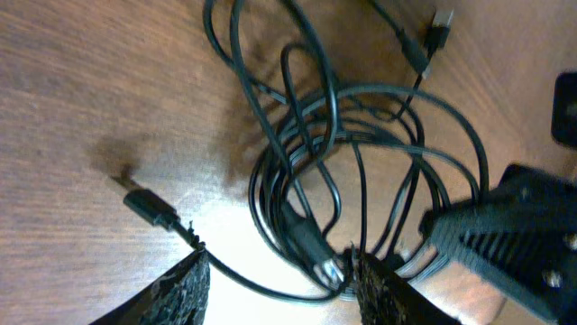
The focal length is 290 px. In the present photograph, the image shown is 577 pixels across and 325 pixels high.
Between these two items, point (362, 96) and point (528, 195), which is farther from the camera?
point (362, 96)

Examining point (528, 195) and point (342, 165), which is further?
point (342, 165)

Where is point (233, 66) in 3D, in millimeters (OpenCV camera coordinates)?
(-27, -47, 141)

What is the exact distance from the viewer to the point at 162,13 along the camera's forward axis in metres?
0.120

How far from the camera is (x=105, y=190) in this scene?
0.129 metres

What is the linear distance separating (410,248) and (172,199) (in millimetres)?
275

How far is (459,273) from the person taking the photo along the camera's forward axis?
1.521 ft

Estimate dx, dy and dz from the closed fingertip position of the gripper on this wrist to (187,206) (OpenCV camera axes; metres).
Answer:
(-0.053, -0.011, 0.059)

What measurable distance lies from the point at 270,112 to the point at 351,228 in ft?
0.438

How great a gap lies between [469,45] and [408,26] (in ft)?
0.312

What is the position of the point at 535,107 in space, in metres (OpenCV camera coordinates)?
(0.356, -0.079, 0.417)

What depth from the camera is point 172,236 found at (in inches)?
6.10

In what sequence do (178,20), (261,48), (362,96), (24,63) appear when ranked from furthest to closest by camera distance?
(362,96), (261,48), (178,20), (24,63)

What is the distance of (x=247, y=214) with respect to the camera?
17.9cm

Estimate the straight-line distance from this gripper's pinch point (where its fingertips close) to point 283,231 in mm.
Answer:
55

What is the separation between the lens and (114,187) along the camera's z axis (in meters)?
0.129

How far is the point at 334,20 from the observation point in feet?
0.555

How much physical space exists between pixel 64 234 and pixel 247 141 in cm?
9.3

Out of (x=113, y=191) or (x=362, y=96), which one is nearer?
(x=113, y=191)

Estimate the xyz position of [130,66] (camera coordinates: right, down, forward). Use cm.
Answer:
(-6.5, -4.0, 11.9)

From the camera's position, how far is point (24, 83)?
103 mm

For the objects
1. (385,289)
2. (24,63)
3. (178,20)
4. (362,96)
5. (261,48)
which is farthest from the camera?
(362,96)

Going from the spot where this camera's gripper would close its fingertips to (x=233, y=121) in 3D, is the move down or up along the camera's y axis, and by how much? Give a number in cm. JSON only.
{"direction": "up", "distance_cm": 5.5}

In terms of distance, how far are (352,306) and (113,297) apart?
227 millimetres

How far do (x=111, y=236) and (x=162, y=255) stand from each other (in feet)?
0.094

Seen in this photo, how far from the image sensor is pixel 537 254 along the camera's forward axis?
0.143m

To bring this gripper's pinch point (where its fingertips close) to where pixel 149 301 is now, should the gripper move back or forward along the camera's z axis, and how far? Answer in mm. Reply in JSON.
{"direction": "back", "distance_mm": 34}
